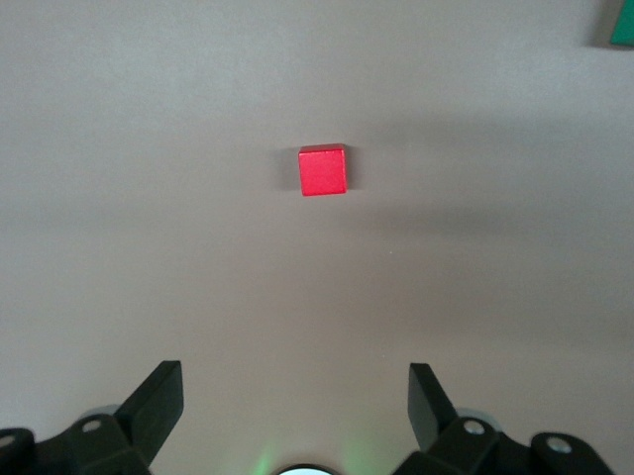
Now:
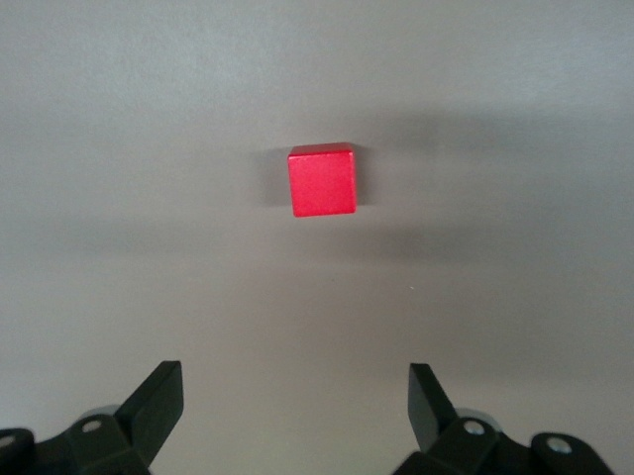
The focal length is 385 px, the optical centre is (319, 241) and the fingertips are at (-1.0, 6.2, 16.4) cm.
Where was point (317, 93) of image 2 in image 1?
[319, 107]
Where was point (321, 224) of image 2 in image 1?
[321, 202]
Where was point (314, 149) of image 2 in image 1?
[317, 148]
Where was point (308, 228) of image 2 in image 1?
[312, 204]
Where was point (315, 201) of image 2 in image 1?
[317, 185]
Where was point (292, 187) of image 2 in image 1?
[301, 175]
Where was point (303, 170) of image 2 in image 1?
[309, 163]
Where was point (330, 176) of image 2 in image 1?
[328, 167]
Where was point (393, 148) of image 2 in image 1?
[375, 147]
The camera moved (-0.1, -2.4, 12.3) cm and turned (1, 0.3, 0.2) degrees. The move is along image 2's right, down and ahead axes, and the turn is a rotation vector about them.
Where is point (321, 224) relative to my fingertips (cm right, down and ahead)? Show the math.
Match in image 1: (321, 202)
Lens distortion: small, but the point shifts too little to triangulate reliably
Estimated depth ≈ 35.7 cm
Right of the camera = (x - centre x) * depth / focal length = (321 - 319) * 35.7 / 385 = 0.2 cm
Down from the camera = (y - centre y) * depth / focal length = (224 - 241) * 35.7 / 385 = -1.6 cm
From the fingertips = (right, down, depth) - fingertips = (0.2, -1.6, 35.7) - (-1.0, 6.2, 16.4) = (1.2, -7.8, 19.3) cm
Is that point where the fingertips would close? no
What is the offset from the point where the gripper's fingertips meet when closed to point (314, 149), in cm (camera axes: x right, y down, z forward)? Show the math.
Match in image 1: (317, 148)
Lens distortion: small
With the camera's turn undone = (317, 148) rotated by (-1, -0.3, -0.2) degrees = (315, 155)
Shift in y = 155 - 149 = 6 px, too small to triangulate
Estimated depth ≈ 29.7 cm
Right of the camera = (x - centre x) * depth / focal length = (314 - 319) * 29.7 / 385 = -0.4 cm
Down from the camera = (y - centre y) * depth / focal length = (149 - 241) * 29.7 / 385 = -7.1 cm
From the fingertips = (right, down, depth) - fingertips = (-0.4, -7.1, 29.7) - (-1.0, 6.2, 16.4) = (0.6, -13.3, 13.3) cm
Is that point where the fingertips would close? no
